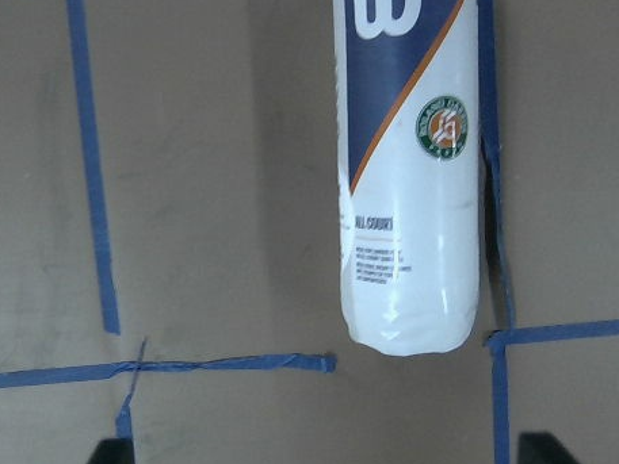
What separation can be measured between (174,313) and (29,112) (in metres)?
0.148

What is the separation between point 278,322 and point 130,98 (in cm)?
16.3

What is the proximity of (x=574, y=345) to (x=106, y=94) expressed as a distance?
12.82 inches

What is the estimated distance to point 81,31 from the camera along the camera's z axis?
358 mm

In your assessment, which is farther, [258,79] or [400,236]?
[258,79]

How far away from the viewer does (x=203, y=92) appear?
368mm

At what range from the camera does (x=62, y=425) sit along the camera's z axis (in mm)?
392

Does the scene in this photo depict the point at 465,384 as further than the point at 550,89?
Yes

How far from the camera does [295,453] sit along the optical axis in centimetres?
40.3

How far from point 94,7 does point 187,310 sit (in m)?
0.188

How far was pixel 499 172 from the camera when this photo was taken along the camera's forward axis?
385mm

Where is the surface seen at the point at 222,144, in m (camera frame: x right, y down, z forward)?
(-0.052, -0.053, 0.373)

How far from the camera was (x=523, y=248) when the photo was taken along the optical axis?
1.286 feet

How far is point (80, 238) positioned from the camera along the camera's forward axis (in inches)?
14.79

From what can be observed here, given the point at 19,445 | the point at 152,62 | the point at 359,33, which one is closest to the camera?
the point at 359,33

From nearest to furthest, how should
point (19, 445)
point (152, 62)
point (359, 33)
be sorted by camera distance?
point (359, 33)
point (152, 62)
point (19, 445)

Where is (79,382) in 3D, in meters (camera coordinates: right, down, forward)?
(-0.145, 0.095, 0.389)

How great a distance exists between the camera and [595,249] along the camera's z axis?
1.293 feet

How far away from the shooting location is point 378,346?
1.093 ft

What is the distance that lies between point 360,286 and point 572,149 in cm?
16.0

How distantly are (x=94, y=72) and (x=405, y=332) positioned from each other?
0.757ft

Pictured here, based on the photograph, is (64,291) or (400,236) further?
(64,291)

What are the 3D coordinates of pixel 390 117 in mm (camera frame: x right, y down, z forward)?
(40, -57, 311)
